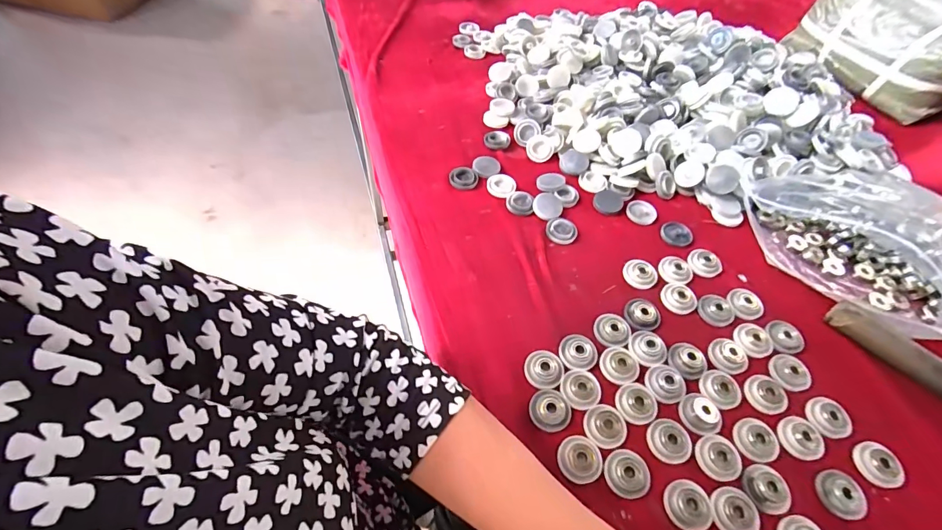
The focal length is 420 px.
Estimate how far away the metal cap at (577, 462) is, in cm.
32.6
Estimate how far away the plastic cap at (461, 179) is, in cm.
50.2
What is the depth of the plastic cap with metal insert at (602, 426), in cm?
34.2
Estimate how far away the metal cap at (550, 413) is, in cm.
34.7
